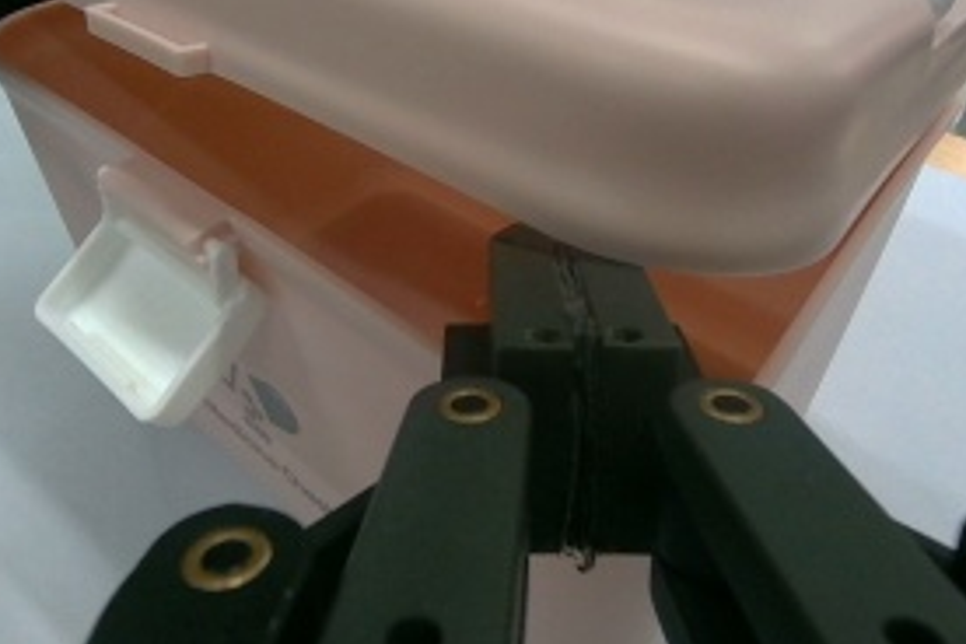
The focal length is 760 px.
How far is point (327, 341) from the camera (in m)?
0.139
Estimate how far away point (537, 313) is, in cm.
8.3
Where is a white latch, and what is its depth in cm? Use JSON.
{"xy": [152, 306], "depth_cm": 15.3}
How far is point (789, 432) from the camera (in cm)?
6.7
